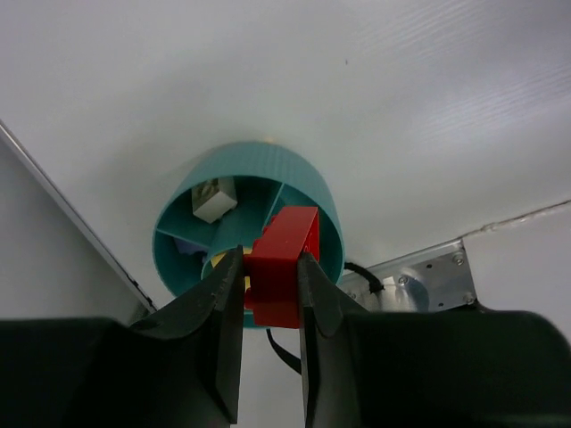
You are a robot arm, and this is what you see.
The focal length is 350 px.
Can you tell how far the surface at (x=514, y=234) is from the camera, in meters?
0.356 m.

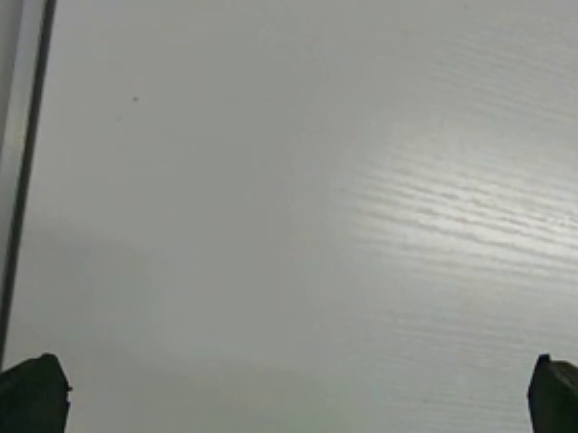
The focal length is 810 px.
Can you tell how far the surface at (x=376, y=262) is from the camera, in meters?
0.394 m.

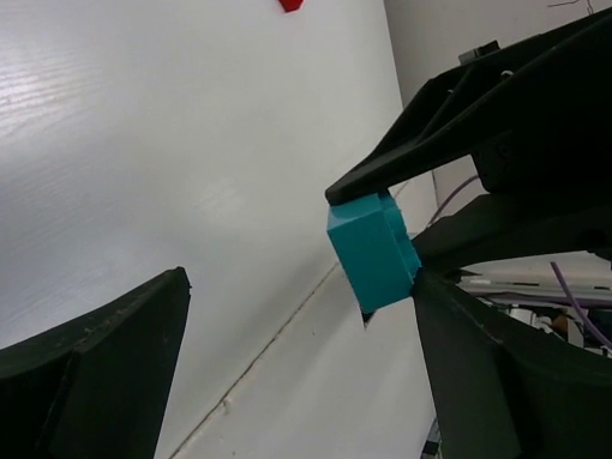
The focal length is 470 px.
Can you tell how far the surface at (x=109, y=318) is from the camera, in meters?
0.104 m.

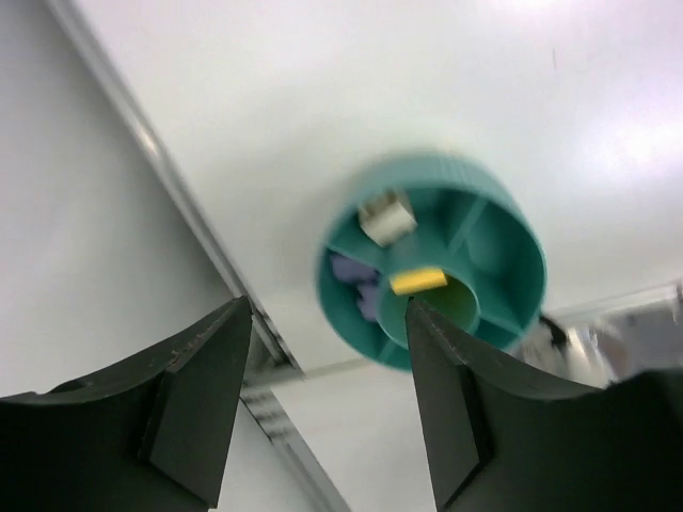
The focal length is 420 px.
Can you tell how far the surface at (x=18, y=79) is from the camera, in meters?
0.334 m.

